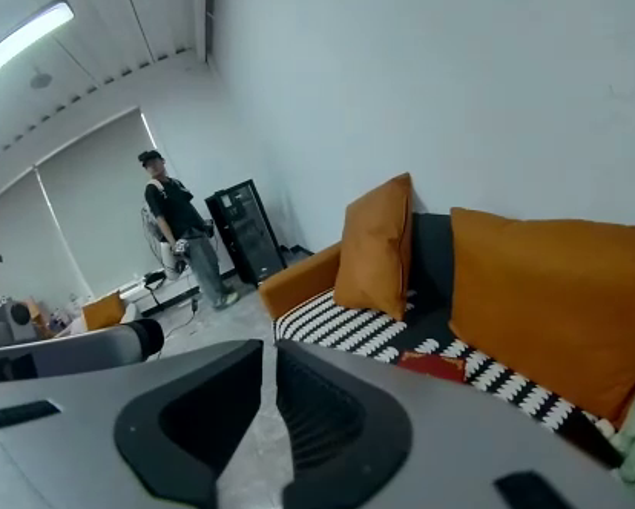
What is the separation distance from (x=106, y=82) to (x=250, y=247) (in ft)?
8.846

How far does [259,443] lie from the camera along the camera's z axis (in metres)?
0.873

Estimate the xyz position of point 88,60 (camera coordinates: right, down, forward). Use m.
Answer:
(-2.157, -1.892, 1.118)

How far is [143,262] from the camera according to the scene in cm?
246.5

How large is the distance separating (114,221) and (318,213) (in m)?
2.528

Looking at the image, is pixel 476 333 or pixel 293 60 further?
pixel 293 60

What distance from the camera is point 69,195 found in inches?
72.90

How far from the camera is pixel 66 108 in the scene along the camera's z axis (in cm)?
147.6

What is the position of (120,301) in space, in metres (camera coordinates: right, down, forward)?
(-2.217, 0.602, 2.086)

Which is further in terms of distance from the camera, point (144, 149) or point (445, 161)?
point (144, 149)

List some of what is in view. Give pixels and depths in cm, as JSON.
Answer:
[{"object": "book", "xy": [431, 365], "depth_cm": 56.2}]

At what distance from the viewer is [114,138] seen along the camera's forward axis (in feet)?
6.395

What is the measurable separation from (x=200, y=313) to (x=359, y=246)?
2.019 m

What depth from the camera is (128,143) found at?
2043 mm

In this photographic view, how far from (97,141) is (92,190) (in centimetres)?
63.2

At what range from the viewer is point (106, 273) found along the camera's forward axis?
7.473 feet

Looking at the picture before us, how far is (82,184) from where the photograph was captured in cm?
189.9

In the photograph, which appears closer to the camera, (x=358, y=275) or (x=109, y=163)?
(x=358, y=275)
